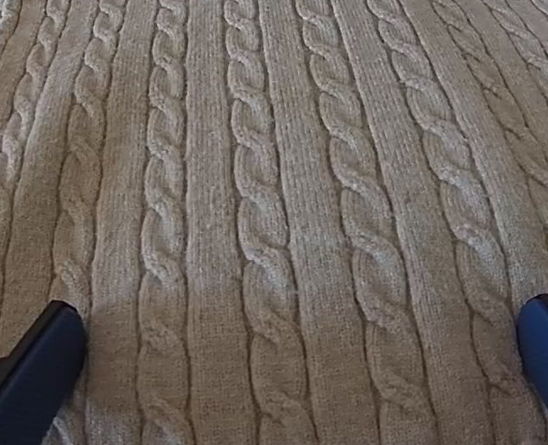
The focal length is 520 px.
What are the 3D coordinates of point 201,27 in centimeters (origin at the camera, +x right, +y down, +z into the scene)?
(-2.8, -7.2, 18.1)

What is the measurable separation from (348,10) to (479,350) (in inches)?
5.31

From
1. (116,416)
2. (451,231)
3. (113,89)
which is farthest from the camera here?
(113,89)

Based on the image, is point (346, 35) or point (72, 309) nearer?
point (72, 309)

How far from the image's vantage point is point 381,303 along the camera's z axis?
11.8cm

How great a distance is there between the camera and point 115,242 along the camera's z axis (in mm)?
130

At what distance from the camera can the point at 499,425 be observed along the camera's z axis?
10.0 centimetres

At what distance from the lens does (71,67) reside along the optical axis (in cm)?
16.8

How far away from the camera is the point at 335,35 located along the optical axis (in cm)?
17.5

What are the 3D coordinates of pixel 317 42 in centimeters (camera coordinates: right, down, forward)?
(1.5, -6.3, 17.2)

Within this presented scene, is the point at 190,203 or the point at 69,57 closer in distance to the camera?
the point at 190,203

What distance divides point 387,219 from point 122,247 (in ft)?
0.22

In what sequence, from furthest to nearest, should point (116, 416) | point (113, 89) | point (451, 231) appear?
point (113, 89) → point (451, 231) → point (116, 416)

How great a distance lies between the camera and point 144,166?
0.476 ft

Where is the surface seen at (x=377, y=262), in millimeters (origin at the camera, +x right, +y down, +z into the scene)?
(25, 10, 125)

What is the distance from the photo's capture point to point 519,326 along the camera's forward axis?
0.11m

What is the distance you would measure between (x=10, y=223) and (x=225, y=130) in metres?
0.07

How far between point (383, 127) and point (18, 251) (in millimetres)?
110

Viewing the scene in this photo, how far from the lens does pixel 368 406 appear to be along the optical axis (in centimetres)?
10.6

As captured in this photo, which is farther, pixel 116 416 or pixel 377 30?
pixel 377 30

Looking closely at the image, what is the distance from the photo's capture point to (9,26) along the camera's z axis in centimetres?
18.2

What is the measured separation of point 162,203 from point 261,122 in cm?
4.0

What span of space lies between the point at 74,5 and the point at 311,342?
16.7 centimetres
